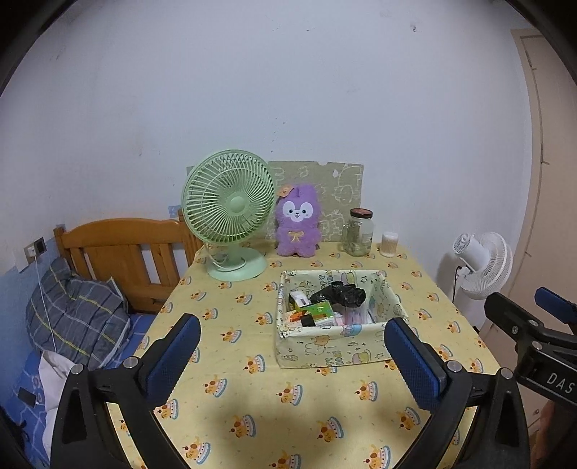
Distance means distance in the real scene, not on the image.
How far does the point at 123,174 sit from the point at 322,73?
80.6cm

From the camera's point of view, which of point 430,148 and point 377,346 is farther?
point 430,148

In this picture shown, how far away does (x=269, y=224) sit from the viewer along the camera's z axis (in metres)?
0.76

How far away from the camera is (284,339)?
0.28m

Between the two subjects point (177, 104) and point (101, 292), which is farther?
point (101, 292)

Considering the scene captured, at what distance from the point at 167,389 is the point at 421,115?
92.1 cm

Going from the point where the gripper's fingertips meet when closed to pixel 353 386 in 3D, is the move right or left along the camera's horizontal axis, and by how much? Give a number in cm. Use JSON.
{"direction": "right", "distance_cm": 9.8}

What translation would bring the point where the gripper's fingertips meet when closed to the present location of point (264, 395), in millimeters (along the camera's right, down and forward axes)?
(-39, 179, 150)

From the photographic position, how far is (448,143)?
626 mm

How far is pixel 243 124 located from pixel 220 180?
32.4cm

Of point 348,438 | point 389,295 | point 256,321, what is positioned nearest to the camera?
point 348,438

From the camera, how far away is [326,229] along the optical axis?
77.5 centimetres

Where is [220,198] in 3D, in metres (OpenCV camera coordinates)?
(-0.144, -0.108, 0.431)

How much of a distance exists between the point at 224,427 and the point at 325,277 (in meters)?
0.32

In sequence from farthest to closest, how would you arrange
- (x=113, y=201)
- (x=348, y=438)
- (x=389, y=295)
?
(x=113, y=201), (x=389, y=295), (x=348, y=438)

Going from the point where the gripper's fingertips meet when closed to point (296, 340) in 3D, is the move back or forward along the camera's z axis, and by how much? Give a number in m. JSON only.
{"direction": "forward", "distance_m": 0.154}

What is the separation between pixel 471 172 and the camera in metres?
0.67

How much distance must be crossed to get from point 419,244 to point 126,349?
1.26 m

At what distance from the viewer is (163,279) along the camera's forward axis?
0.82m

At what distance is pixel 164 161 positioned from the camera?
64.2 centimetres

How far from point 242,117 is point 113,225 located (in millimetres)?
668

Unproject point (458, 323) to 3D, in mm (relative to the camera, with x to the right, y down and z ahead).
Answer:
(384, 163, 381)

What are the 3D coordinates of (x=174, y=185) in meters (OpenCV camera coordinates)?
(-0.410, -0.235, 0.683)

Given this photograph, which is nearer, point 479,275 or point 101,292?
point 479,275

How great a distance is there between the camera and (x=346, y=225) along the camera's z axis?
68.2 centimetres

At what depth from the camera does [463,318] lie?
392 millimetres

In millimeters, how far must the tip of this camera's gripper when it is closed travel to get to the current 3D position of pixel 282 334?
166
